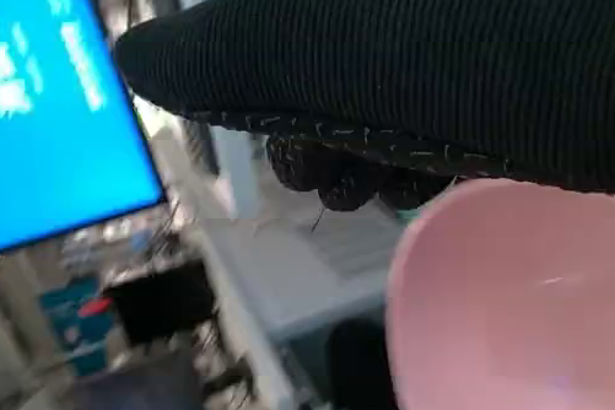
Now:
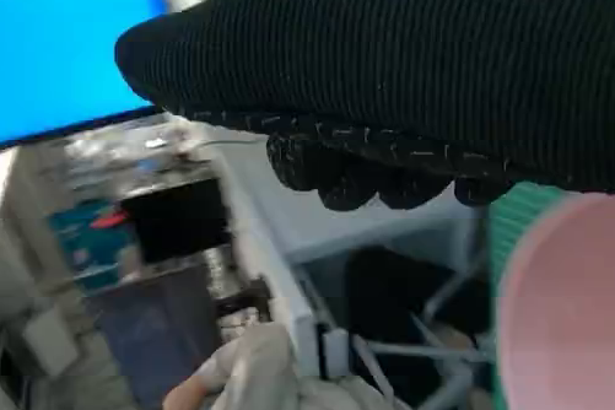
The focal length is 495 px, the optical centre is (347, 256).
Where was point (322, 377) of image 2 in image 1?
out of view
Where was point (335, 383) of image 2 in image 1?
out of view
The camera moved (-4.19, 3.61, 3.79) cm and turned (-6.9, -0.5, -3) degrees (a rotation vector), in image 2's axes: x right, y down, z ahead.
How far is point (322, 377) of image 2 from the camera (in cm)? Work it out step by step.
Same point in image 1: out of view, so can't triangulate
Estimated depth ≈ 115.4 cm
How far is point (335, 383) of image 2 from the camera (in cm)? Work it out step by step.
Same point in image 1: out of view, so can't triangulate
Estimated depth ≈ 112.5 cm
